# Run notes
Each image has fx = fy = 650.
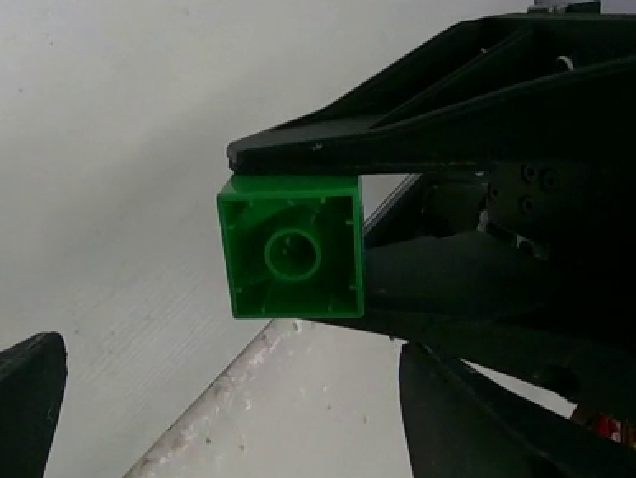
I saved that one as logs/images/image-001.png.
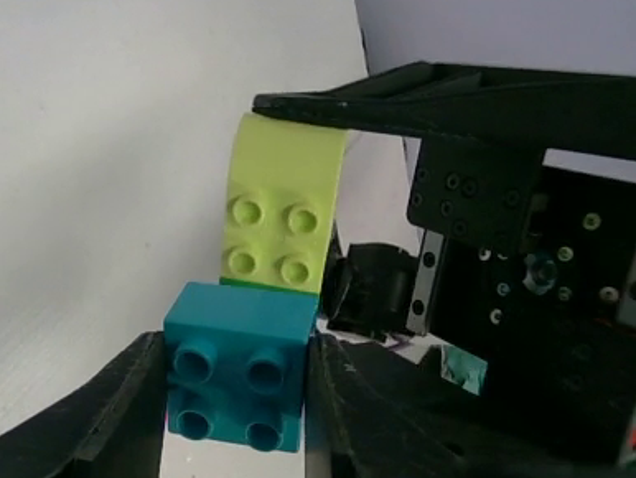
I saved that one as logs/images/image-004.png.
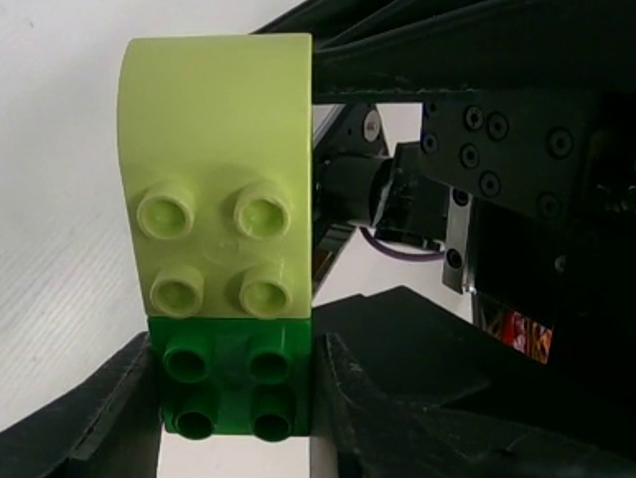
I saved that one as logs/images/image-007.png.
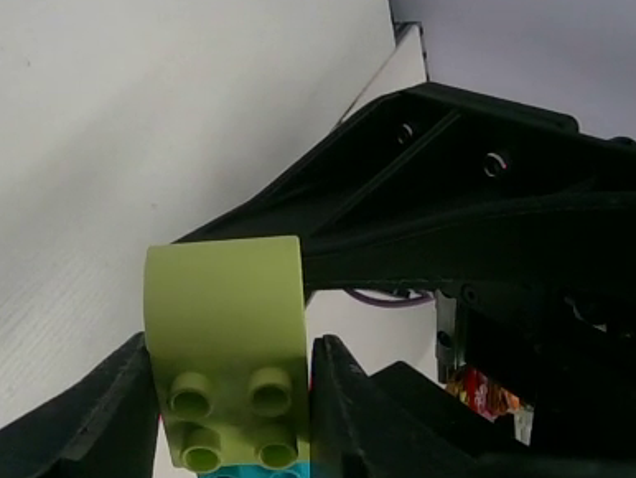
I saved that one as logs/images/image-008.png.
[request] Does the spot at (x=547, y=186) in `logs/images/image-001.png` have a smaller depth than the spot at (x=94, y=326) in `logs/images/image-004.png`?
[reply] Yes.
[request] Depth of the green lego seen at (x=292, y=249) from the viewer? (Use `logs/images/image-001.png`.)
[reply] About 152 millimetres.
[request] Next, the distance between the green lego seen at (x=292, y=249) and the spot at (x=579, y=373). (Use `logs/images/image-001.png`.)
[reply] About 69 millimetres.
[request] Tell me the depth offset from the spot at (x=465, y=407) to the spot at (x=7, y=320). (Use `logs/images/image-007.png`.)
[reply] About 195 millimetres.
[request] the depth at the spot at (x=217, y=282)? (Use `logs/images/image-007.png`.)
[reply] About 115 millimetres.
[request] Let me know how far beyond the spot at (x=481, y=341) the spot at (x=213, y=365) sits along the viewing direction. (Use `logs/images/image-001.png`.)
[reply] About 291 millimetres.
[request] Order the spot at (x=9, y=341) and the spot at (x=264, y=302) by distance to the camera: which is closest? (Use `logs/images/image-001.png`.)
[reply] The spot at (x=264, y=302).
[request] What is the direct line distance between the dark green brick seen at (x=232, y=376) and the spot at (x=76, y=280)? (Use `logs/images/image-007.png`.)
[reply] About 283 millimetres.
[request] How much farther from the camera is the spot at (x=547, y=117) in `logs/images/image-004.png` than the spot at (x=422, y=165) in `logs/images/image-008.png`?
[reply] 32 millimetres.
